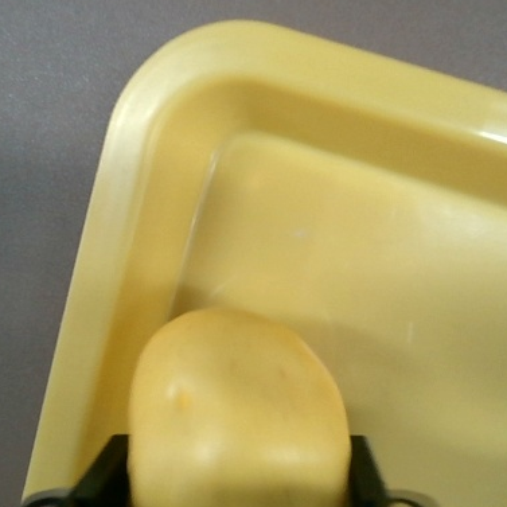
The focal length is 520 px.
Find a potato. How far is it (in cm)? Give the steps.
Pixel: (238, 468)
Opposite edges: (129, 454), (348, 456)
Size in pixels = √((348 - 129)² + (456 - 454)²) = 219 px
Real size ≈ 5.7 cm
Depth = focal length × real size / size in pixels = 520 × 5.7 / 219 = 13.5 cm
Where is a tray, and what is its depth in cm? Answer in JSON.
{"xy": [478, 249], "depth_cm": 17.1}
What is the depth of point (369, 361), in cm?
18.1
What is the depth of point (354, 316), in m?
0.179
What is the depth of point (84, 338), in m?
0.168
